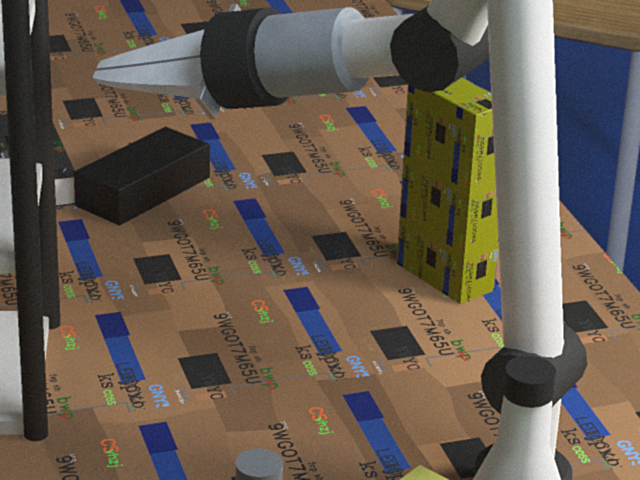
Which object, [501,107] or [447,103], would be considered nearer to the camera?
[501,107]

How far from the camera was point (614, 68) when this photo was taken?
3.714 m

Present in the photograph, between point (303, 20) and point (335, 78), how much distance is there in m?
0.049

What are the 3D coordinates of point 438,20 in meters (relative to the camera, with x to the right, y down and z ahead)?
(0.079, -0.146, 1.262)

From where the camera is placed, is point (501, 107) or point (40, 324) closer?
point (501, 107)

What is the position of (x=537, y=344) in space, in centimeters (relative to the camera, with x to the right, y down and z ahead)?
(14.9, 7.2, 129.7)

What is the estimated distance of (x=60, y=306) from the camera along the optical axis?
1.599m

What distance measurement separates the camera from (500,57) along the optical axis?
1.215m

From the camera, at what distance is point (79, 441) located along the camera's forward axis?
1433 mm

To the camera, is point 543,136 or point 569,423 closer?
point 543,136

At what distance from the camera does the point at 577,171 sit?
332.9 centimetres

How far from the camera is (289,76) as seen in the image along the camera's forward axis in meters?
1.334

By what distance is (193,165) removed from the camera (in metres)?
1.779

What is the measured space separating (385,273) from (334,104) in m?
0.341

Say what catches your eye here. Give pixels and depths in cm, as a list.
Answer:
- box [449,191]: 158.9 cm

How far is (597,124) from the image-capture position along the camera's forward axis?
11.465 ft

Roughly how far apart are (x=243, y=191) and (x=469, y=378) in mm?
360

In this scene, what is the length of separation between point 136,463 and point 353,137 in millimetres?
577
